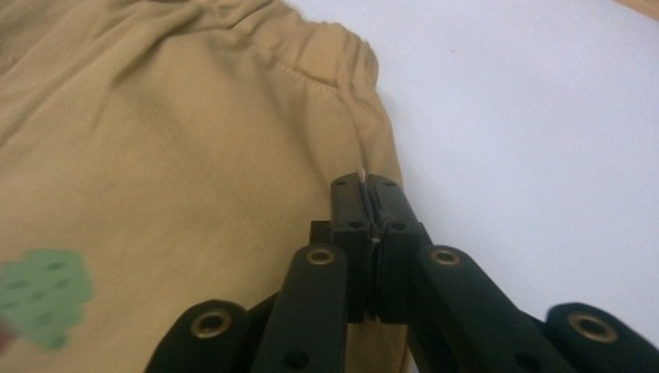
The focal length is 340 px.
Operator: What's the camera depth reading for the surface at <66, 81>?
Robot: Roughly 18.1 cm
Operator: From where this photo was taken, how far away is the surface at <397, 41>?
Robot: Roughly 21.6 cm
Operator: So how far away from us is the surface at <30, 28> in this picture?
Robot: Roughly 20.0 cm
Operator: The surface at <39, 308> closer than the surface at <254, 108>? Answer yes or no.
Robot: Yes
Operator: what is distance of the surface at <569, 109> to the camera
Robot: Roughly 19.7 cm
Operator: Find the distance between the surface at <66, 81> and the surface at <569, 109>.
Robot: Roughly 28.3 cm
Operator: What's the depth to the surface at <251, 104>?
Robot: Roughly 17.9 cm
